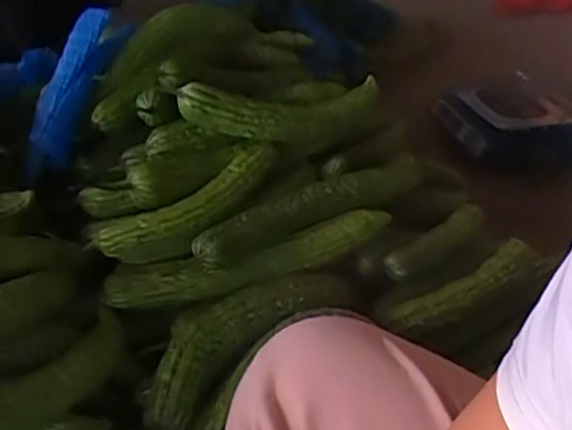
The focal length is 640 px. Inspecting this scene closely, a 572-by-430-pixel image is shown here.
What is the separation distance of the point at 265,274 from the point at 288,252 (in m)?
0.04

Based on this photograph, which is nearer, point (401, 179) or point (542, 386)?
point (542, 386)

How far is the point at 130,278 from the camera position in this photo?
25.86 inches

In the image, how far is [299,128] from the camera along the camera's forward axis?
72.5 cm

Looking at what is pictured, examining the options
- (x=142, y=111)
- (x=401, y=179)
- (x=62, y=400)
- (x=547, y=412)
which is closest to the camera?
(x=547, y=412)

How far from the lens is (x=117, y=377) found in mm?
637

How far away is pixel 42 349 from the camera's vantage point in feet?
1.97

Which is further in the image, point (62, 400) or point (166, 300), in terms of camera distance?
point (166, 300)

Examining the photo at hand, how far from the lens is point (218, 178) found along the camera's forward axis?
26.54 inches

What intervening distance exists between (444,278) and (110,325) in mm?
361

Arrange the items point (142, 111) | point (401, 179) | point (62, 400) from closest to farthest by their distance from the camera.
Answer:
point (62, 400) → point (142, 111) → point (401, 179)

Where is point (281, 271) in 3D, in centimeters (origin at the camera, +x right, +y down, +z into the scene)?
(-0.4, 5.9, 67.8)

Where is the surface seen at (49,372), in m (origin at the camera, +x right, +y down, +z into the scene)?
(-0.206, 0.137, 0.560)

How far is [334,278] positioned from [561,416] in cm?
42.0

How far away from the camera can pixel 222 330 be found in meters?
0.62

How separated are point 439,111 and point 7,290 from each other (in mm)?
1110

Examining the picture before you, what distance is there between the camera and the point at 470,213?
771 millimetres

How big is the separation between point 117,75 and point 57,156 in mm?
112

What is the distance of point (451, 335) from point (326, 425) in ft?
0.97

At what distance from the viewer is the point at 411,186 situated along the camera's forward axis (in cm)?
77.4

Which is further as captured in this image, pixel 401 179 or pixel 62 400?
pixel 401 179

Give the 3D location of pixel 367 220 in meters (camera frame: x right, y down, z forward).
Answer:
(0.091, 0.006, 0.709)

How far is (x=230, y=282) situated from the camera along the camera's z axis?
67.5 cm
